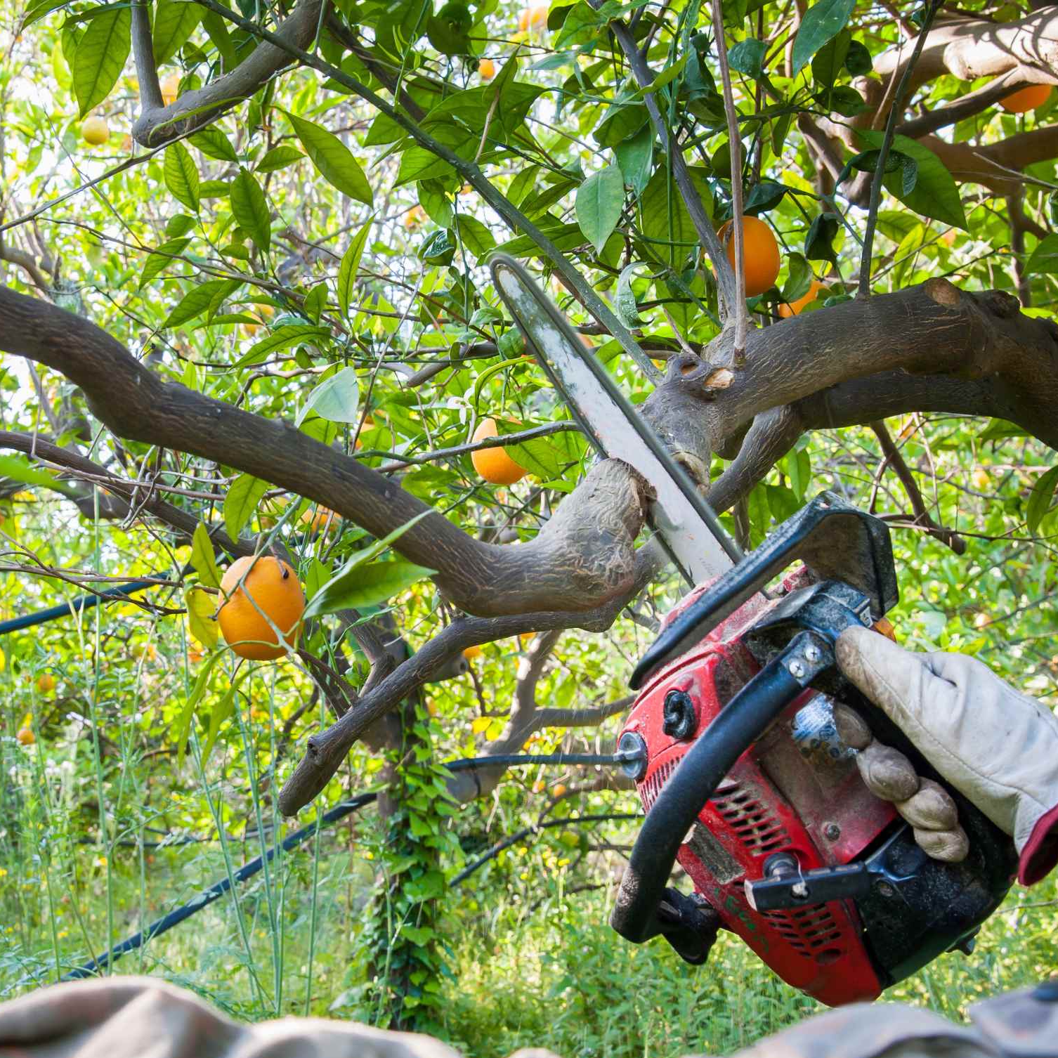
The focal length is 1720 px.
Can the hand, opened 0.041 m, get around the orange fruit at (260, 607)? no
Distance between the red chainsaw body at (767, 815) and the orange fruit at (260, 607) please 0.368 m
